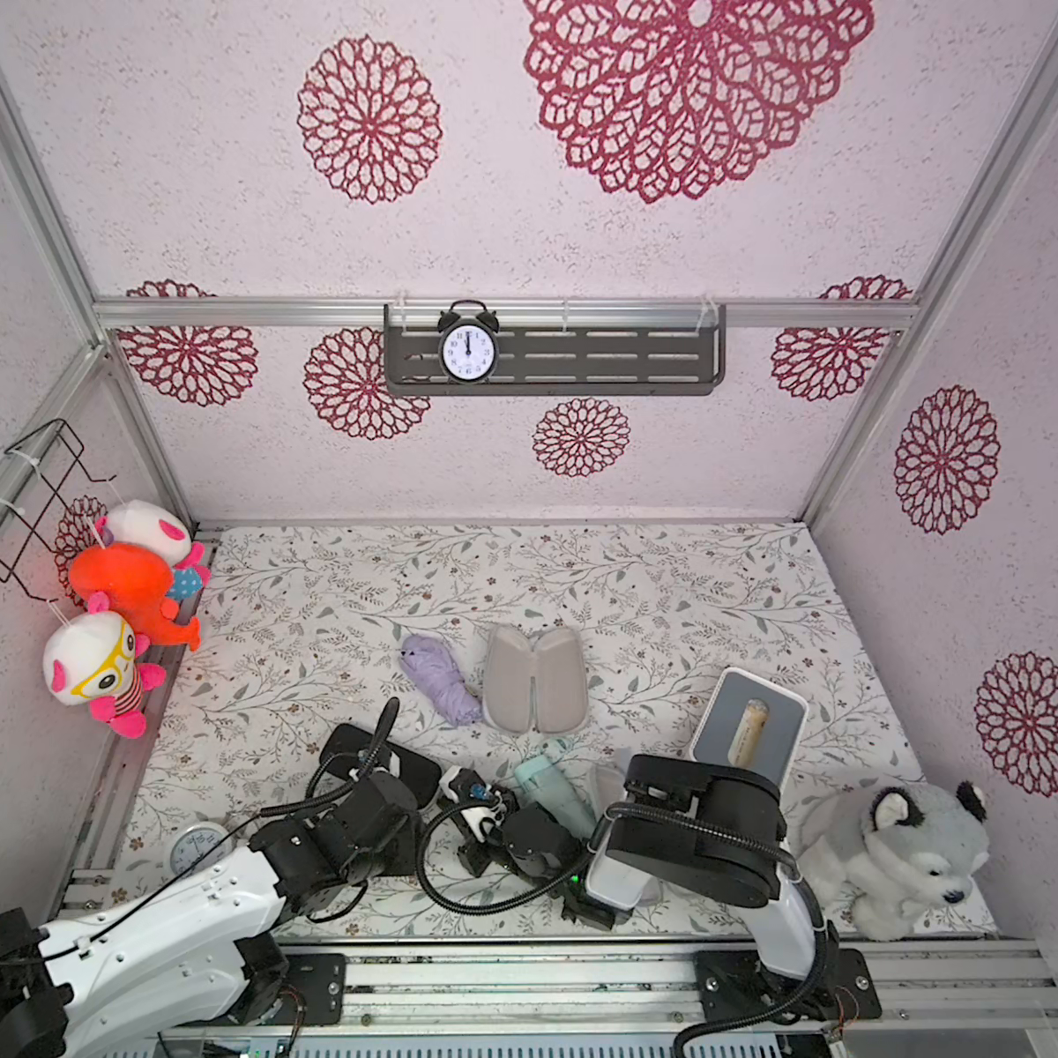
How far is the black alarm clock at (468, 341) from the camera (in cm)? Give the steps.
Actual span ~ 12.6 cm
Opposite edges: (468, 297), (468, 385)
Span in pixels = 385 - 297 = 88 px
Focal length ~ 660 px
Distance = focal length * actual span / span in pixels = 660 * 12.6 / 88 = 94.5 cm
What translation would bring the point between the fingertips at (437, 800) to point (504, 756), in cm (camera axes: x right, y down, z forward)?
9.4, -4.7, 5.4
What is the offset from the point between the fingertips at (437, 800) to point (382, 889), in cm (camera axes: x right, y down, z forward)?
-6.7, 9.2, -6.1
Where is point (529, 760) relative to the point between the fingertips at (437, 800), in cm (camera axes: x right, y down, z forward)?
12.8, -4.6, 3.6
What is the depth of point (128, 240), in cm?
88.4
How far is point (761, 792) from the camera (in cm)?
53.4
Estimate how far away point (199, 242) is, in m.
0.887
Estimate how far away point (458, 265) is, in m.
0.918
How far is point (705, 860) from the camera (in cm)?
50.5
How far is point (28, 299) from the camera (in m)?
0.840
